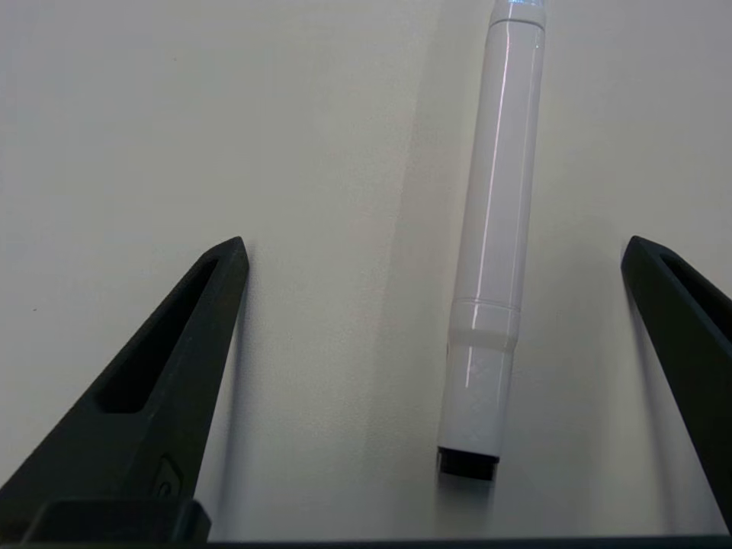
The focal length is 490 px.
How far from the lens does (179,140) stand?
5.91 inches

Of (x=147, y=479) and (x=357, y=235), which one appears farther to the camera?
(x=357, y=235)

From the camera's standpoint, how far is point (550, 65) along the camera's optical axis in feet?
0.479

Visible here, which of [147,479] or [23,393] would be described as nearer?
[147,479]

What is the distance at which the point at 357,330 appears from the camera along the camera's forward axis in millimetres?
127

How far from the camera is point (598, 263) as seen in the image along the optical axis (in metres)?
0.126

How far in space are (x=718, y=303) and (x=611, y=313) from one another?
0.033 meters

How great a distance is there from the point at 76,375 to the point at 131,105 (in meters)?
0.081

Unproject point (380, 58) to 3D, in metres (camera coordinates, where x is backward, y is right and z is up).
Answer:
(-0.152, 0.005, 0.067)

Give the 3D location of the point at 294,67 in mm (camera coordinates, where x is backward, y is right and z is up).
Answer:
(-154, -22, 64)

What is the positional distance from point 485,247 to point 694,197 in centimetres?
6.3

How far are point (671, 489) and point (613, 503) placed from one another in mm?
14

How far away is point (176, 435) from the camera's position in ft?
0.262

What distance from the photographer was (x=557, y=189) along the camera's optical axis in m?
0.133

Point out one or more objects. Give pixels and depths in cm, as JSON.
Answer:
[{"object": "marker", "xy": [496, 229], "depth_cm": 12.2}]

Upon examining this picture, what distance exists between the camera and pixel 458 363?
0.114 m

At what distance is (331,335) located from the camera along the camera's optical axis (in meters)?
0.127

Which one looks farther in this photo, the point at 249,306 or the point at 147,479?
the point at 249,306
